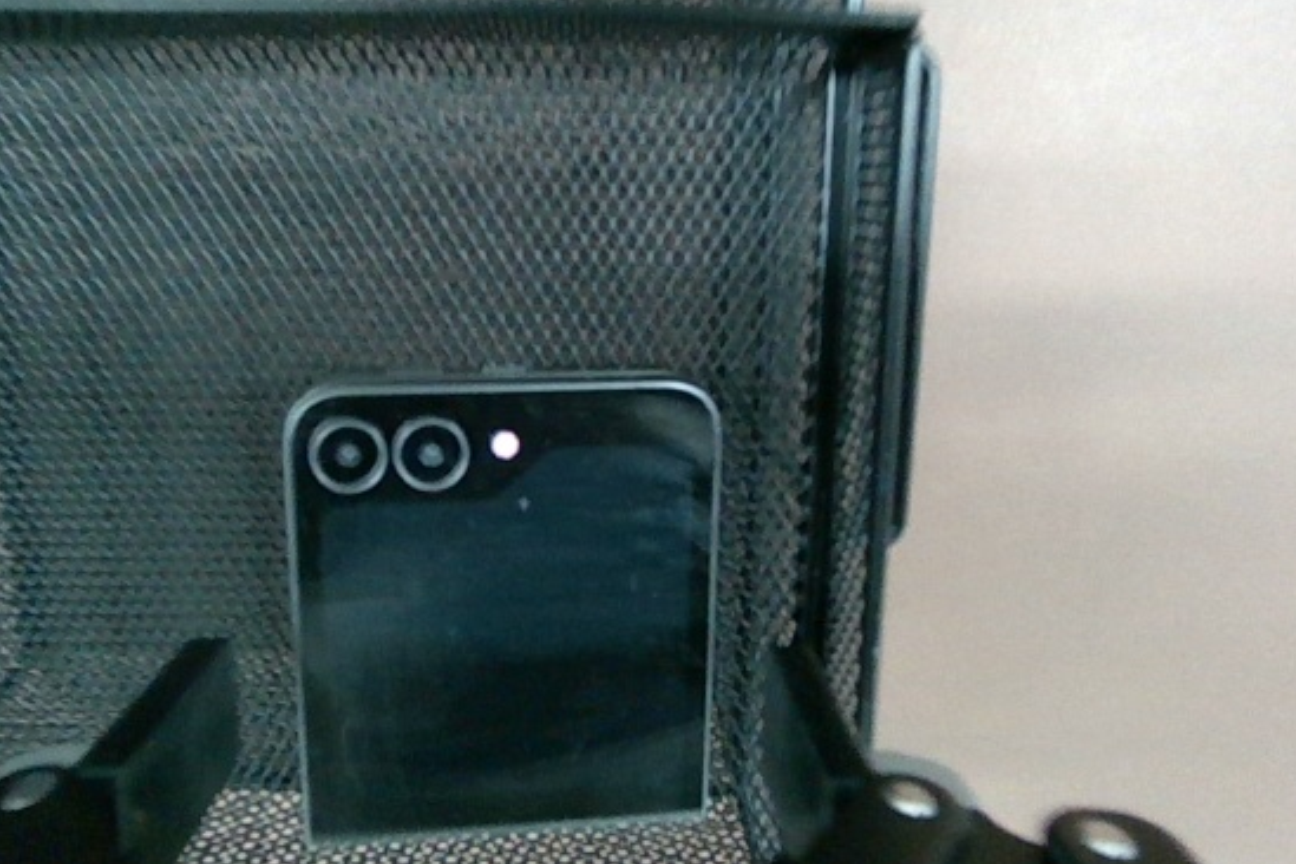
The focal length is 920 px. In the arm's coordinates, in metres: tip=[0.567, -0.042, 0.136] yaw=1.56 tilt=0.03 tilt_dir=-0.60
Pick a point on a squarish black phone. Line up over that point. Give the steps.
Squarish black phone: pixel (506, 607)
Spot straight below the gripper: (514, 624)
Gap right in the picture ≈ -0.001 m
Gap up in the picture ≈ 0.003 m
Picture right, in the arm's axes = (cos(yaw), sin(yaw)) = (cos(1.56), sin(1.56)) = (0.011, 1.000)
Picture up, in the arm's axes = (-sin(yaw), cos(yaw)) = (-1.000, 0.011)
Move = gap right × picture right + gap up × picture up = -0.001 × (0.011, 1.000) + 0.003 × (-1.000, 0.011) = (-0.003, -0.001) m
Goal = tip + move = (0.567, -0.042) + (-0.003, -0.001) = (0.564, -0.043) m
Distance to move = √((-0.003)² + (-0.001)²) = 0.003 m
Lined up before moving (within 0.02 m)? 0.003 < 0.02, so yes
